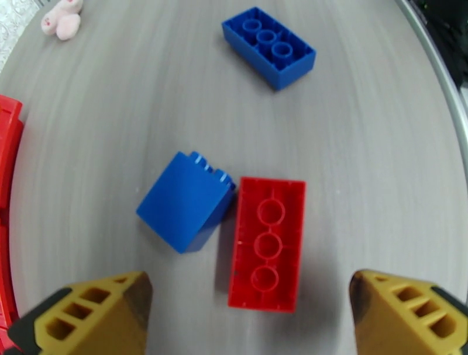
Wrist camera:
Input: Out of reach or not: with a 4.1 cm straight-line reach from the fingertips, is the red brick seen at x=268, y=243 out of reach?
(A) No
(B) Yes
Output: A
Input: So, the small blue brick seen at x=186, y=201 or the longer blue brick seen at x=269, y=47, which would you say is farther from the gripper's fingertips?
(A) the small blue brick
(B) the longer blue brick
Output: B
